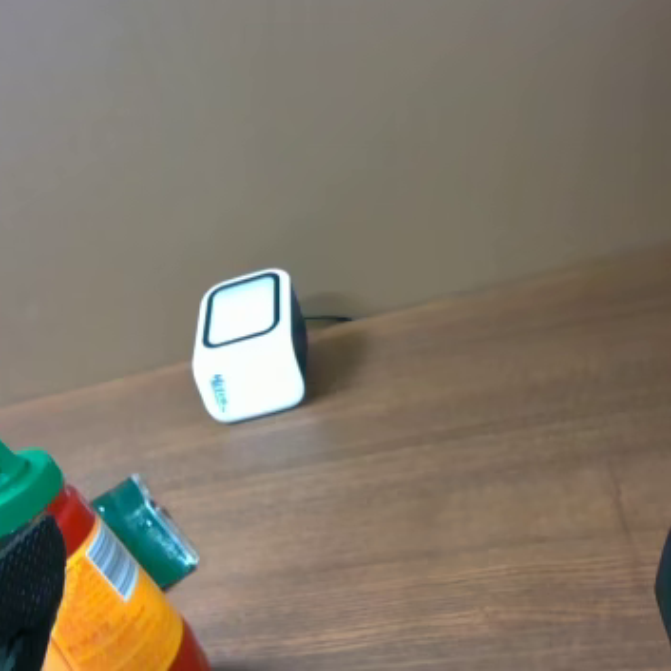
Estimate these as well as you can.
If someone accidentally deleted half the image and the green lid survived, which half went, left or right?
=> right
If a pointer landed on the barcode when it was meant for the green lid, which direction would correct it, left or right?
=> left
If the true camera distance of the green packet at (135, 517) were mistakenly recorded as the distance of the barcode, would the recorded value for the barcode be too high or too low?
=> too high
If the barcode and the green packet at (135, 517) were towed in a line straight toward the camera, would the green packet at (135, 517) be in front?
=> no
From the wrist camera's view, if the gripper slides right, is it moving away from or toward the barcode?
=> away from
